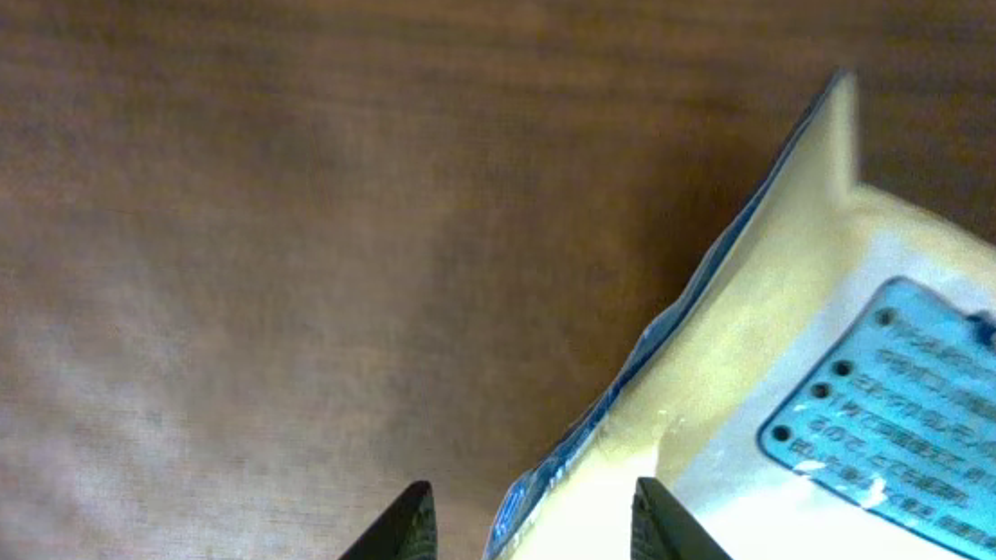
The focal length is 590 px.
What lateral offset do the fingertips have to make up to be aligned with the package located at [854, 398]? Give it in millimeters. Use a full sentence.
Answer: Laterally, the package located at [854, 398] lies away from the gripper tips by 59 mm right.
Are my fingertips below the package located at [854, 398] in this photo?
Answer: Yes.
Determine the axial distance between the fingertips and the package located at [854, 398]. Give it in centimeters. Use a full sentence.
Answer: Along the tool axis, the package located at [854, 398] sits beyond the tool tip by 1.8 cm.
